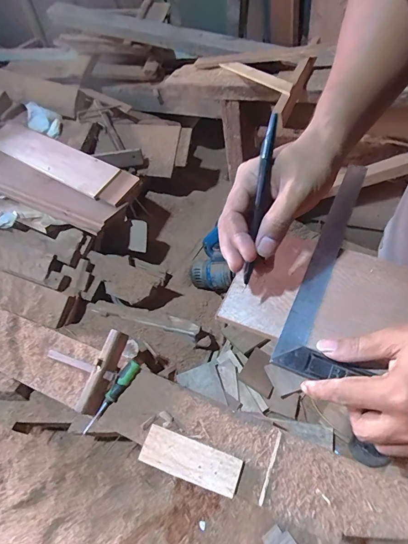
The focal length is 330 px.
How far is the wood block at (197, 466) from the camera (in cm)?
70.5
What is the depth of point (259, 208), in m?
0.303
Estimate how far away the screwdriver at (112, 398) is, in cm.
80.7
